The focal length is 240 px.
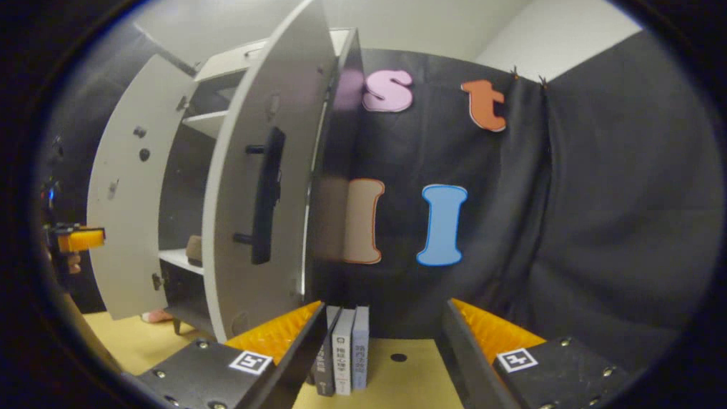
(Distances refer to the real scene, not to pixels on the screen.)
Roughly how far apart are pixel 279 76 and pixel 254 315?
1.109ft

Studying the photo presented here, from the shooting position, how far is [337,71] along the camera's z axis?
0.444 m

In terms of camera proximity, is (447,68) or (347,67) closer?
(347,67)

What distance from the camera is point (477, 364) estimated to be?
64mm

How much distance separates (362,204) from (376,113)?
376 millimetres

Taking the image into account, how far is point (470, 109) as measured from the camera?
745mm

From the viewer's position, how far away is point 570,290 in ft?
1.599

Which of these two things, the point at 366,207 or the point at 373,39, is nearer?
the point at 366,207

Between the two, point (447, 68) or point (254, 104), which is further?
point (447, 68)

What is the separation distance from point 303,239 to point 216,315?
26.0 cm

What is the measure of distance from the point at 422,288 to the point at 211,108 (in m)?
1.053

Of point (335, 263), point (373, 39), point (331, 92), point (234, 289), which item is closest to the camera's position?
point (234, 289)

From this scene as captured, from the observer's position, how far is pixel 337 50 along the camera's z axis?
1.548 ft

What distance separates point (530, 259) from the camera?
2.311 ft

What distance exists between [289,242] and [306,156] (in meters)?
0.172

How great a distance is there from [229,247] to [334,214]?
0.389m

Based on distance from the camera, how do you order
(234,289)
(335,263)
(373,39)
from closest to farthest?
1. (234,289)
2. (335,263)
3. (373,39)

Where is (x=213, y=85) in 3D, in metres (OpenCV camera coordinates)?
(-0.515, -0.450, 0.545)

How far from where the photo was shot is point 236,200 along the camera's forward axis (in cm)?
20.5

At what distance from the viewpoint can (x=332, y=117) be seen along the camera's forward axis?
445 mm

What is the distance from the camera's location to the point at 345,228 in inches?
29.69

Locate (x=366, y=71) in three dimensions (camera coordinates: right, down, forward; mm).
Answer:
(-2, -603, 778)

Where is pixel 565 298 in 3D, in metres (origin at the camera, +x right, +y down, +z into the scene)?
(0.695, 0.373, 0.497)
